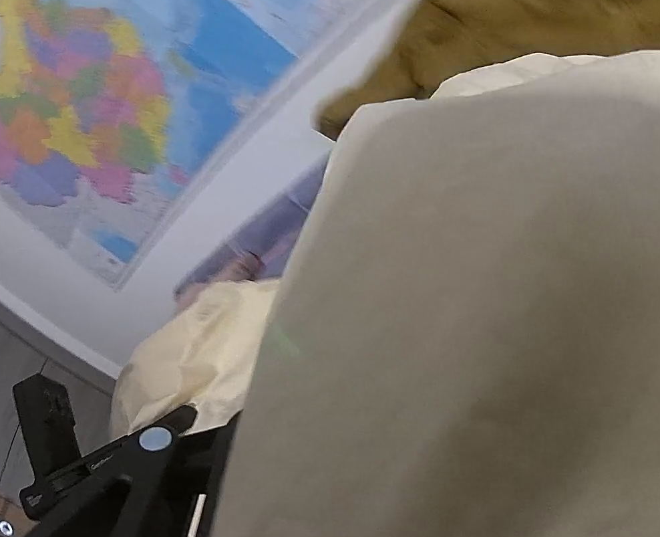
Operator: Report the depth value at the big coloured map seen at (97, 55).
A) 44 centimetres
B) 22 centimetres
Robot: A) 44 centimetres
Operator: Distance of the spot at (106, 250) from the lens?
A) 53 centimetres
B) 83 centimetres
C) 22 centimetres
D) 34 centimetres
Robot: B) 83 centimetres
Operator: What's the camera depth reading for the spot at (211, 138)?
A) 53 centimetres
B) 107 centimetres
C) 215 centimetres
D) 433 centimetres
Robot: A) 53 centimetres
Operator: Say whether the spot at (128, 259) sits closer to the lens than the spot at (87, 114) does.
A) No
B) Yes
Robot: A) No
